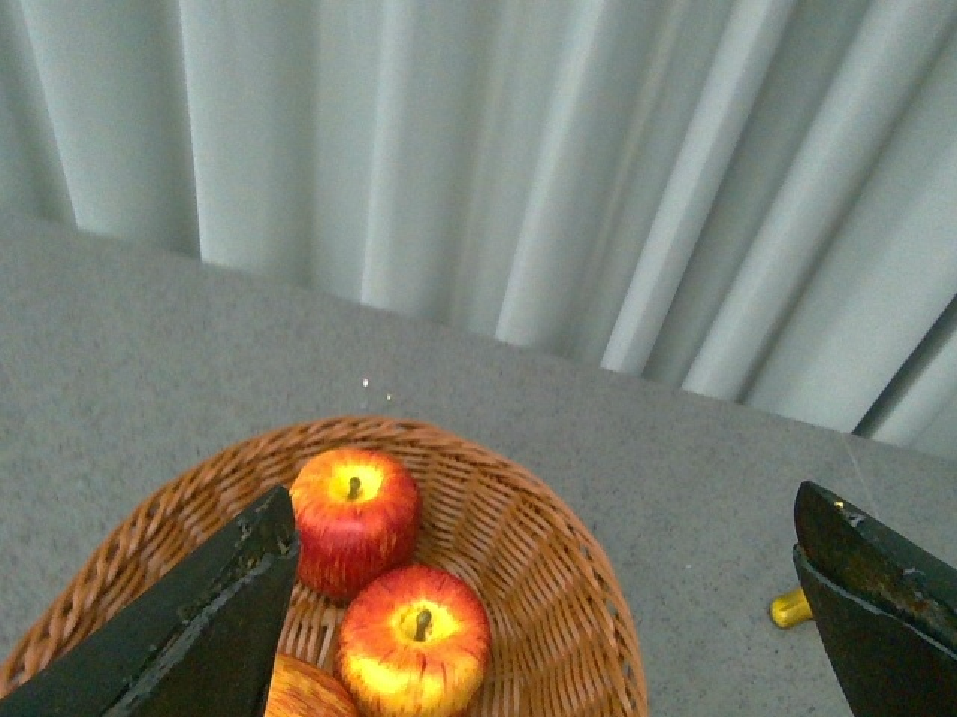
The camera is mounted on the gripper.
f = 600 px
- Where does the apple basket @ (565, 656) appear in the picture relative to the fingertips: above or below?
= below
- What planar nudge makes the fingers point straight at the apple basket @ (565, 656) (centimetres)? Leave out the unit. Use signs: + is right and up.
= 3.3, -19.0
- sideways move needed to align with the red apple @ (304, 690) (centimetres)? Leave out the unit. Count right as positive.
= -7.3
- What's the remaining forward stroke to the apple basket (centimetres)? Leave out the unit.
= 9.7
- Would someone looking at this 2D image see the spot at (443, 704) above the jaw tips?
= no
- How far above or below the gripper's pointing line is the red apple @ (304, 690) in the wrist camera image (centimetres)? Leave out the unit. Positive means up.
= -14.5
